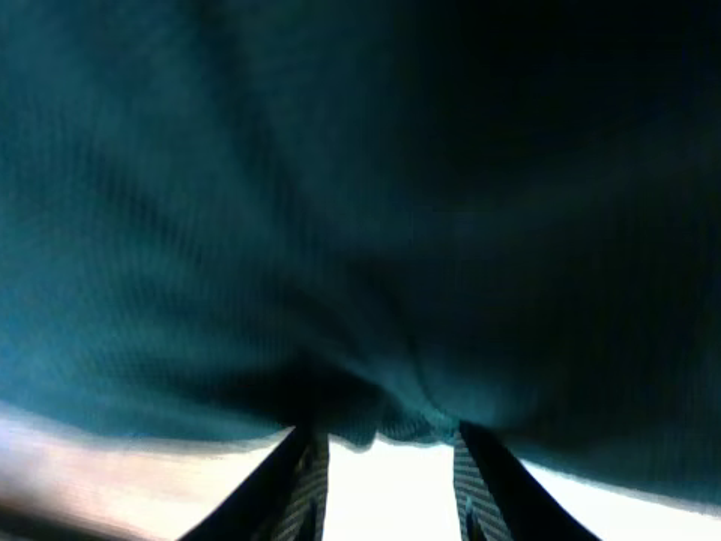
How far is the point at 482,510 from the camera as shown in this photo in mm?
76

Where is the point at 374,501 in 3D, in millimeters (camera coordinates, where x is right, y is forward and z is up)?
(6, 200, -95)

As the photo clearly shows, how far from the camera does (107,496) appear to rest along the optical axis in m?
0.294

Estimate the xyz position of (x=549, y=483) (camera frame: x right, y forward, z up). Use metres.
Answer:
(0.062, 0.156, -0.070)

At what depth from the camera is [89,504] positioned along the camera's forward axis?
31.2 centimetres

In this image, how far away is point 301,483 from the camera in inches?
3.05

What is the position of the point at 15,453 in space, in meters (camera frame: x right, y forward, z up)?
(-0.198, 0.291, -0.105)

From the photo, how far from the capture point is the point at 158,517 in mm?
291

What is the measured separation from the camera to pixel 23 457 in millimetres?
293

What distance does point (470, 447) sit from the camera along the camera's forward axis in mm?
83

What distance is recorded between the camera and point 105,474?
0.269 metres

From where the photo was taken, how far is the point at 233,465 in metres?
0.218
